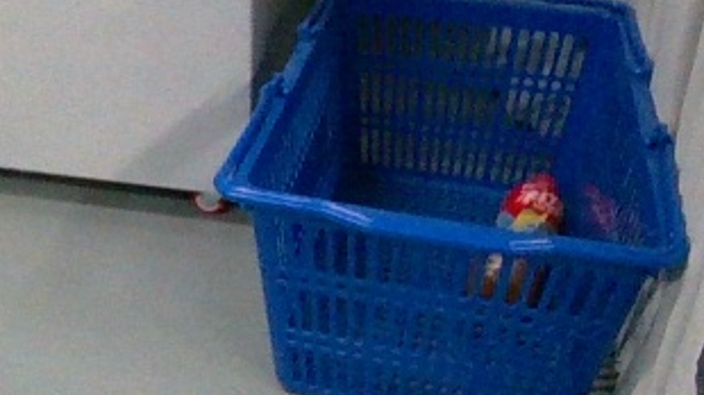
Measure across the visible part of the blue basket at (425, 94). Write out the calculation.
Physical size ~ 32.4 cm
Edge pixels: (222, 170), (688, 238)
Size in pixels = sqrt((688 - 222)**2 + (238 - 170)**2) = 471 px
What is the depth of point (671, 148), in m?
0.67
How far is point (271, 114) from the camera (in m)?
0.75
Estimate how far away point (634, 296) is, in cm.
63.9
